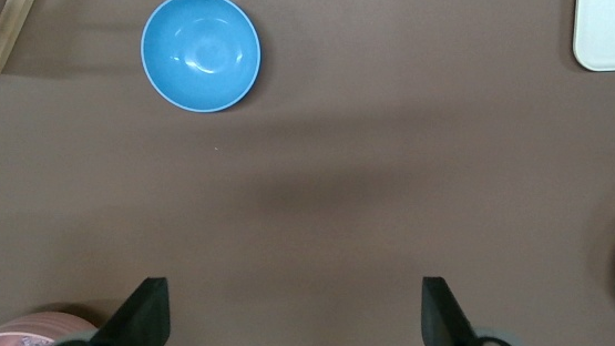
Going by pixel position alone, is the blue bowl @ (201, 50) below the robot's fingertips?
No.

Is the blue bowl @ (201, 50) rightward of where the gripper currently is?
no

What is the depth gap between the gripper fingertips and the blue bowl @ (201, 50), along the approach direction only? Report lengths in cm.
Still 36.6 cm.

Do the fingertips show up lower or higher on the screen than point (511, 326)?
In the image, the fingertips appear higher than point (511, 326).

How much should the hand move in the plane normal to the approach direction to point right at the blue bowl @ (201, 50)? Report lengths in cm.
The gripper should go 13.9 cm left and 12.1 cm up.

